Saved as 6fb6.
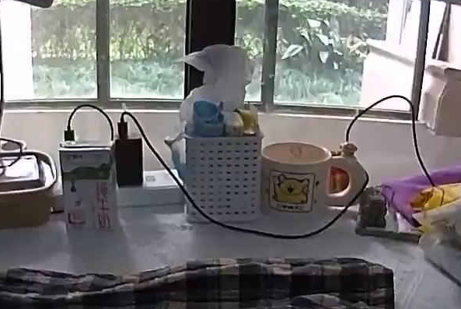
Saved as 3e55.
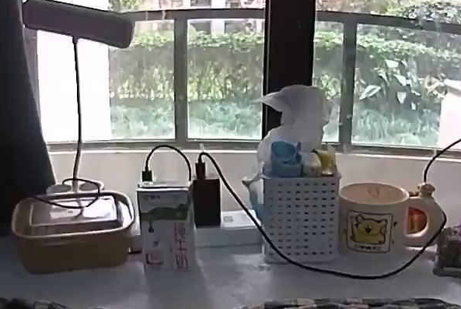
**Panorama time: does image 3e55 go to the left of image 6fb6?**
yes

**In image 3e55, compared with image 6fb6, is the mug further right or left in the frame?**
right

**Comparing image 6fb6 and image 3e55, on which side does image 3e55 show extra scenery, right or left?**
left

